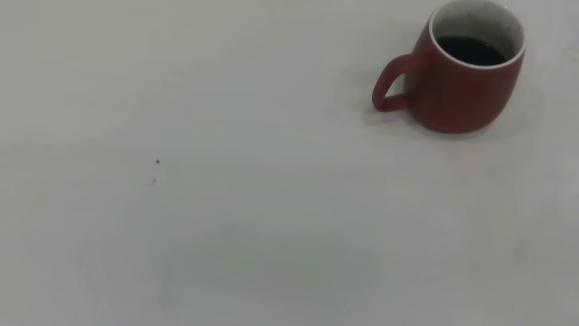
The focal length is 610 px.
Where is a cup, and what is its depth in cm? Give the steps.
Location: (462, 83)
Edge pixels: (414, 48), (515, 85)
Size in pixels = √((515 − 414)² + (85 − 48)²) = 108 px
Physical size ≈ 9.0 cm
Distance = focal length × physical size / size in pixels = 610 × 9.0 / 108 = 50.8 cm
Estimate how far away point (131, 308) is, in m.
0.51
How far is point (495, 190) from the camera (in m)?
0.55
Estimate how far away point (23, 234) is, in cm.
54.5
